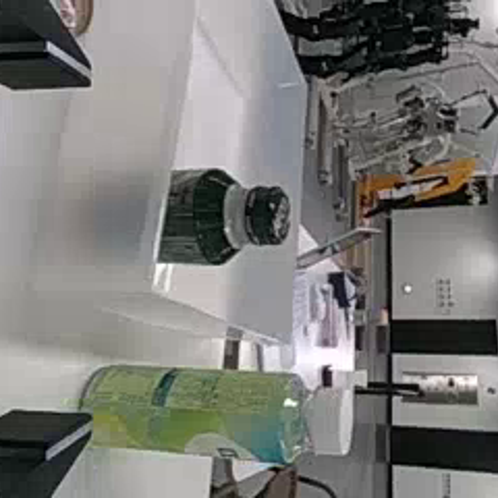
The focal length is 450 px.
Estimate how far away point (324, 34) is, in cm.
292.8
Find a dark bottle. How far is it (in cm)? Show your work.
Position in the image: (225, 216)
Endpoints: (222, 262), (228, 177)
Size in the image = sqrt((228 - 222)^2 + (262 - 177)^2) = 85 px
True size: about 5.5 cm
Distance from the camera = focal length * true size / size in the image = 450 * 5.5 / 85 = 29.1 cm
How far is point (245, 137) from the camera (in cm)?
57.9
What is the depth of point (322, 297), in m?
1.406
